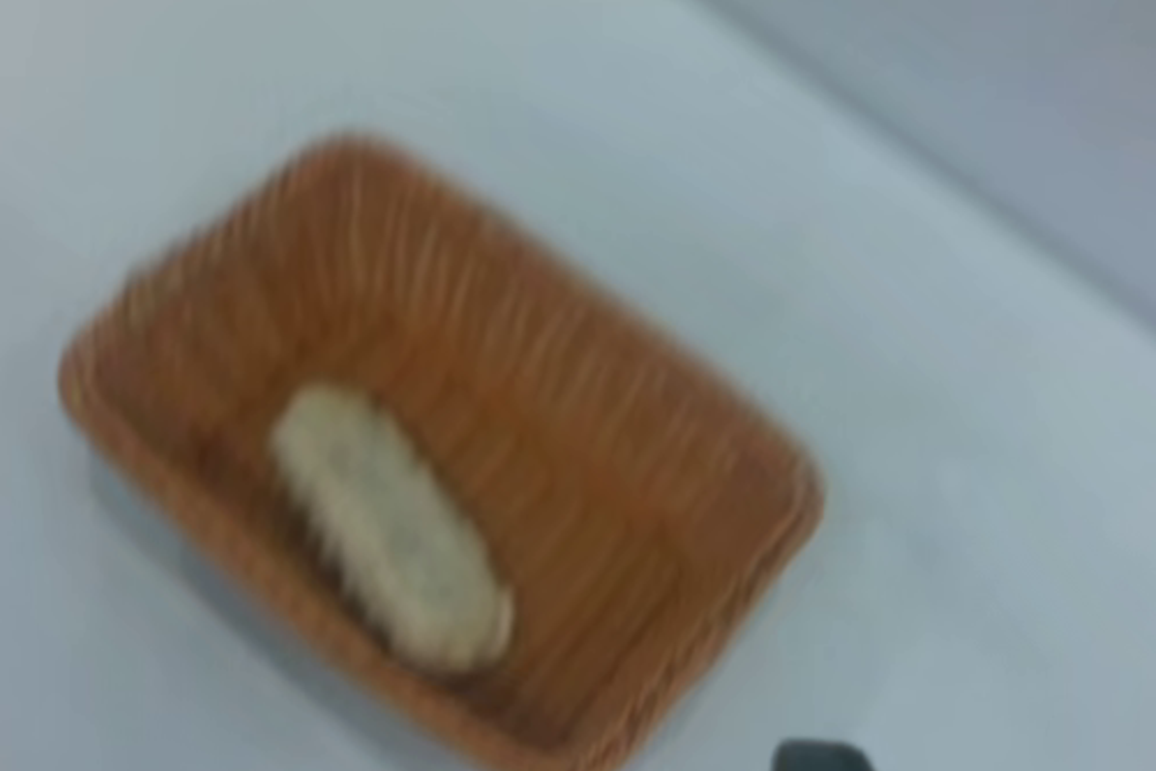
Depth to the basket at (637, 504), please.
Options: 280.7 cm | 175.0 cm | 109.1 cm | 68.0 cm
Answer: 68.0 cm
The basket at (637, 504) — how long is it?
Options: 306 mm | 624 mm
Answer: 306 mm
